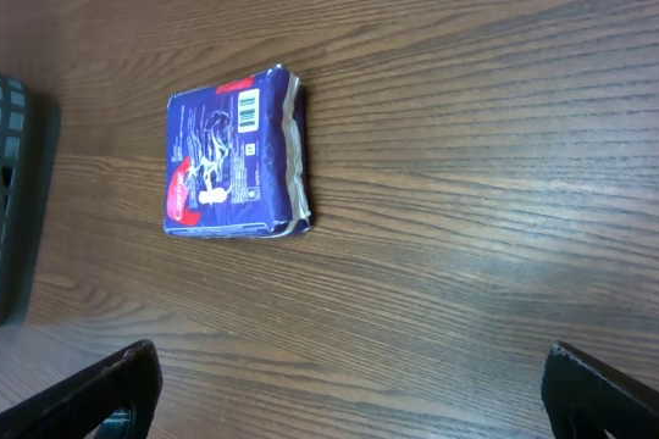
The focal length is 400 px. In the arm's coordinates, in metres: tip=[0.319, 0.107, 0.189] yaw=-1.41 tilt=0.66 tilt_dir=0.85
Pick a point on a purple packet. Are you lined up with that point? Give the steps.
Purple packet: pixel (234, 157)
Going straight down, the gripper lands at: (478, 284)
Offset right in the picture ≈ -0.171 m
Offset up in the picture ≈ 0.094 m
Picture right, in the arm's axes = (cos(yaw), sin(yaw)) = (cos(-1.41), sin(-1.41)) = (0.160, -0.987)
Picture up, in the arm's axes = (-sin(yaw), cos(yaw)) = (0.987, 0.160)
Move = offset right × picture right + offset up × picture up = -0.171 × (0.160, -0.987) + 0.094 × (0.987, 0.160) = (0.065, 0.184) m
New position = tip + move = (0.319, 0.107) + (0.065, 0.184) = (0.384, 0.291) m
Distance to move = √(0.065² + 0.184²) = 0.195 m
Lined up (within 0.02 m)? 0.195 ≥ 0.02, so no
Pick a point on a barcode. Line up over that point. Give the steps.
Barcode: pixel (248, 96)
Going straight down, the gripper lands at: (478, 284)
Offset right in the picture ≈ -0.160 m
Offset up in the picture ≈ 0.140 m
Picture right, in the arm's axes = (cos(yaw), sin(yaw)) = (cos(-1.41), sin(-1.41)) = (0.160, -0.987)
Picture up, in the arm's axes = (-sin(yaw), cos(yaw)) = (0.987, 0.160)
Move = offset right × picture right + offset up × picture up = -0.160 × (0.160, -0.987) + 0.140 × (0.987, 0.160) = (0.113, 0.180) m
New position = tip + move = (0.319, 0.107) + (0.113, 0.180) = (0.432, 0.287) m
Distance to move = √(0.113² + 0.180²) = 0.213 m
Lined up before the move (within 0.02 m)? 0.213 ≥ 0.02, so no
